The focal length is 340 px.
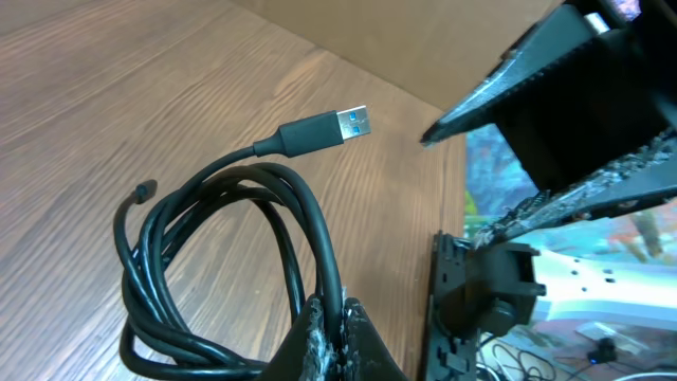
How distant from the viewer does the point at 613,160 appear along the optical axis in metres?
0.154

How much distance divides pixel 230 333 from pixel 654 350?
5.155 feet

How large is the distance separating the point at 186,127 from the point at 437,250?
43.8 cm

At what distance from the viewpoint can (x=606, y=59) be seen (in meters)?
0.144

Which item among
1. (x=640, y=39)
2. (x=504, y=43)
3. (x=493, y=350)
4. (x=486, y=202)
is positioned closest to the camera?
(x=640, y=39)

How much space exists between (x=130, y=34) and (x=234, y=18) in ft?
0.775

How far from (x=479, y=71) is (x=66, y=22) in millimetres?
801

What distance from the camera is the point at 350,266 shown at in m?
0.489

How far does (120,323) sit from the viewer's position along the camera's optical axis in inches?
13.77

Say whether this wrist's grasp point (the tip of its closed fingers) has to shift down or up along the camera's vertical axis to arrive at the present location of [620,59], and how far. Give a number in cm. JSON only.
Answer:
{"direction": "up", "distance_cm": 8.8}

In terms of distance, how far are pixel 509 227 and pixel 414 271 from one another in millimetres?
407

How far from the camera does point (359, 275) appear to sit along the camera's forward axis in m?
0.485

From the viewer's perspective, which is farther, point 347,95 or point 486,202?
point 486,202

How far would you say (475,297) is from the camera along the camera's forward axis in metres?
0.372

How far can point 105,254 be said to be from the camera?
0.383 meters

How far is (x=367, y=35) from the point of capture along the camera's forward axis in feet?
2.562

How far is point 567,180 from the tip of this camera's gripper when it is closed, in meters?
0.146

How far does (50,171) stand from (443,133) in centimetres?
48.1

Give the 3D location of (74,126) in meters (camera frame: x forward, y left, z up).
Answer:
(0.466, 0.363, 0.088)

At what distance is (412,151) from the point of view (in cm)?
70.6

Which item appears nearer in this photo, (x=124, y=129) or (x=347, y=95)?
(x=124, y=129)

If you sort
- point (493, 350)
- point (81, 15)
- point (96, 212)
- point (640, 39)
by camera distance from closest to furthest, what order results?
point (640, 39) < point (96, 212) < point (81, 15) < point (493, 350)

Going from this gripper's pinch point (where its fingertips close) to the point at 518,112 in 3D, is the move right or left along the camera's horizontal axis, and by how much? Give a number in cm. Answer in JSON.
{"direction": "right", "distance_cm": 9.9}

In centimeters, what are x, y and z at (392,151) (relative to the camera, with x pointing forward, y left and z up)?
(68.4, -10.6, 7.8)

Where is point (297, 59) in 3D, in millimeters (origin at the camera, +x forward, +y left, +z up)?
(765, 93, 292)

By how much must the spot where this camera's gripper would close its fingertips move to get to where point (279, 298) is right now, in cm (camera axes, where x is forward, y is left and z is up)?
(32.9, 7.3, -10.0)

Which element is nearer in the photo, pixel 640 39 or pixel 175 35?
pixel 640 39
